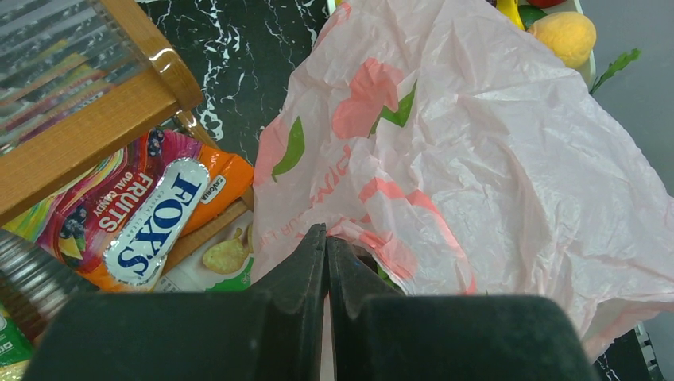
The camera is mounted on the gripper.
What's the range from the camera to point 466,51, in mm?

213mm

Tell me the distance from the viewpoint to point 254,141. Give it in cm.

44.6cm

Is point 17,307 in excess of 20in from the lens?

no

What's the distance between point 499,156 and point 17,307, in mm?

329mm

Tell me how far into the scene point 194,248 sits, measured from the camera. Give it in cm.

26.6cm

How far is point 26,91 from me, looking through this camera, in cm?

23.3cm

